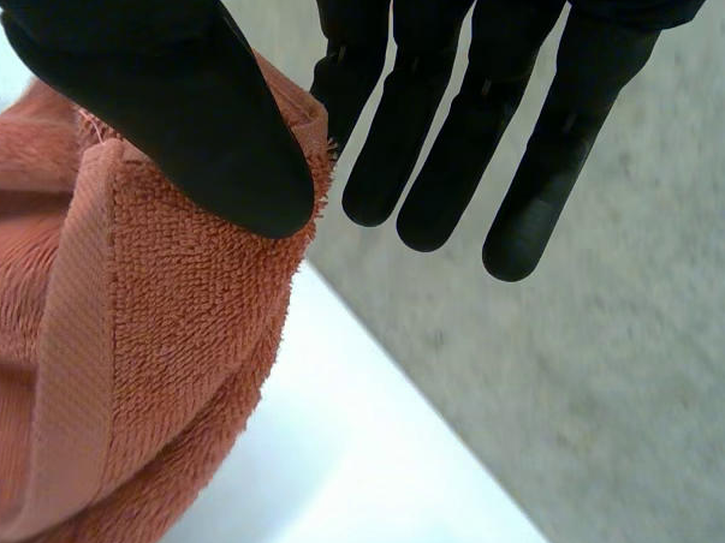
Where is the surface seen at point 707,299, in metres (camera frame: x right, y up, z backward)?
(0.395, -0.032, -0.538)

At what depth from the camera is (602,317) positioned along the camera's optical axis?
58.5 cm

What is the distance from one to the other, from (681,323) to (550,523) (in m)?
0.309

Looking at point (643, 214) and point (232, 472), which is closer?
point (232, 472)

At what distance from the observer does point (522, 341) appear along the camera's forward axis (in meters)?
0.627

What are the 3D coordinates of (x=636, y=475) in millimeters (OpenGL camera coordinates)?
(336, -250, -579)

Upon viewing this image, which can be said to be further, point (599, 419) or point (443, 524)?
point (599, 419)

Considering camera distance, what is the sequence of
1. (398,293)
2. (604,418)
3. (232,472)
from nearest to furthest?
1. (232,472)
2. (604,418)
3. (398,293)

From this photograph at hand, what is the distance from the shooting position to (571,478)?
61.2 cm

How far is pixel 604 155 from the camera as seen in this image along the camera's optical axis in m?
0.572

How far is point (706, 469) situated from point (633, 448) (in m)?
0.075

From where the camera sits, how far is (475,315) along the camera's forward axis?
0.650 m

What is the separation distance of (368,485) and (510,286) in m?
0.309

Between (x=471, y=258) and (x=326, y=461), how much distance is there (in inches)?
12.82

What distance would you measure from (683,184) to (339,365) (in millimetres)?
461

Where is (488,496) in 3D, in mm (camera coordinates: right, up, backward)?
(161, -287, -603)

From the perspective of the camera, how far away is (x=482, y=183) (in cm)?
63.4

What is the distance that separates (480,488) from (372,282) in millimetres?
311

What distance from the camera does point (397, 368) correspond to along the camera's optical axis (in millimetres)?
689

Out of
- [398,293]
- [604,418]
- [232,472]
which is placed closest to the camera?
[232,472]

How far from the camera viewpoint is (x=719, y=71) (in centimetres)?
51.7

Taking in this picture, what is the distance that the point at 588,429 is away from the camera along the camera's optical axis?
0.600 metres

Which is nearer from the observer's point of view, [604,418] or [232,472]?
[232,472]
